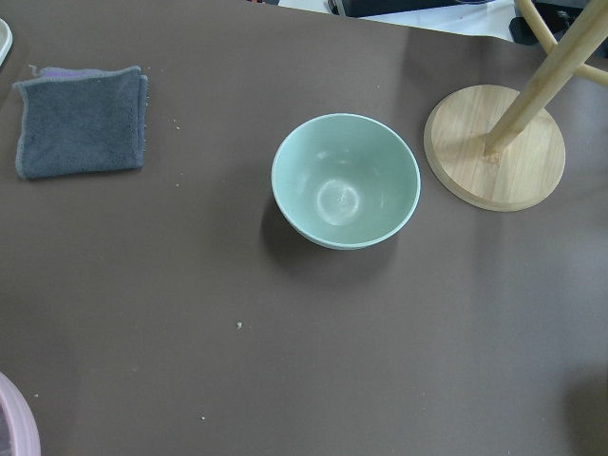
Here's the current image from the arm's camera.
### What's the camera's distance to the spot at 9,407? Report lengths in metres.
0.305

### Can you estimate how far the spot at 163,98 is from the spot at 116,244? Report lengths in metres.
0.172

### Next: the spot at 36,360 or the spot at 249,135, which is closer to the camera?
spot at 36,360

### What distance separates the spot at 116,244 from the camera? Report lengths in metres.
0.423

